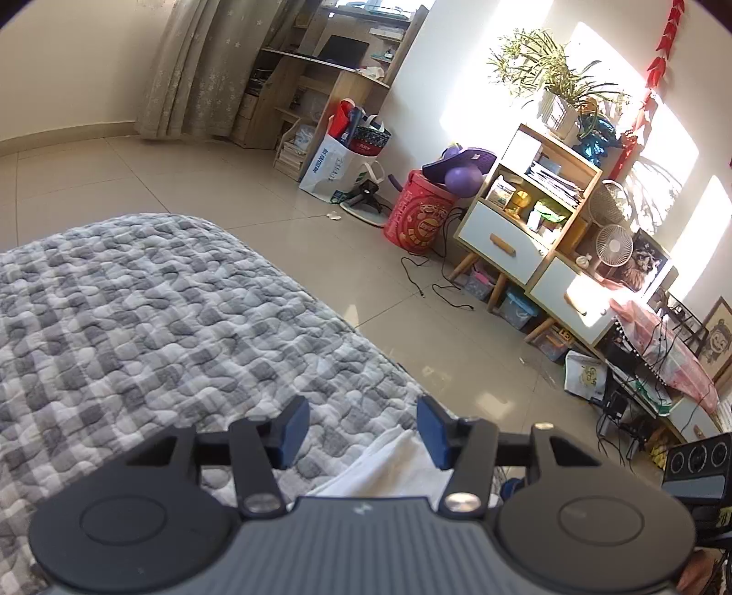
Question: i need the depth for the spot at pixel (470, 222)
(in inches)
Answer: 54.4 in

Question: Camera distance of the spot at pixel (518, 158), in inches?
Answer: 46.6 in

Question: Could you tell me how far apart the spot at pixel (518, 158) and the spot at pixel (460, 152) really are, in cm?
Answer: 25.4 cm

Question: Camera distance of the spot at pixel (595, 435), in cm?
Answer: 112.6 cm

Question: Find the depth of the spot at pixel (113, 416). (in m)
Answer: 0.157 m

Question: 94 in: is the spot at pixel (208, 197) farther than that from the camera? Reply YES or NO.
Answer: NO

